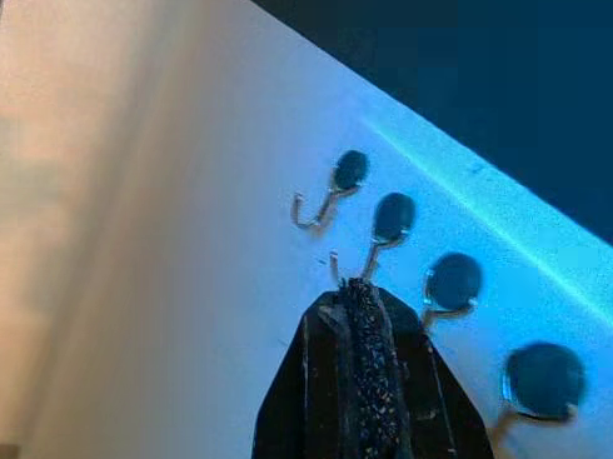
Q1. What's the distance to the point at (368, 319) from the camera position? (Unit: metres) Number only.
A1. 0.089

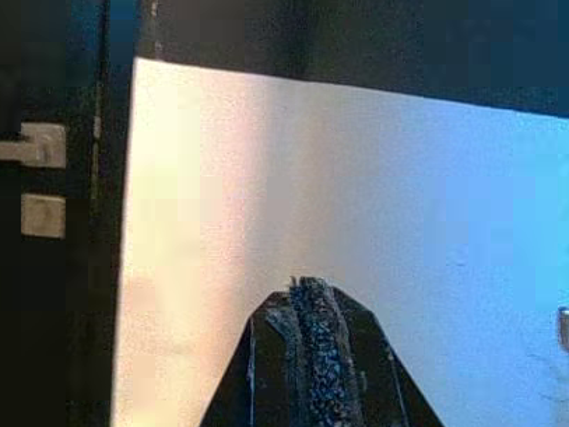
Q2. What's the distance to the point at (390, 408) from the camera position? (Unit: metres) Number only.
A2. 0.078

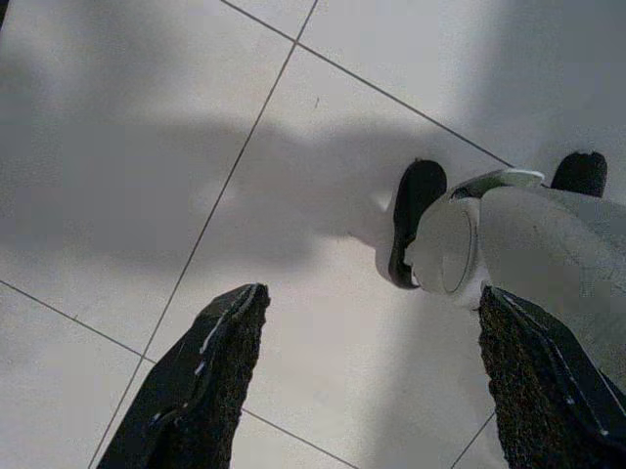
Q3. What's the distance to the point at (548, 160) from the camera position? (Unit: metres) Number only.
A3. 0.591

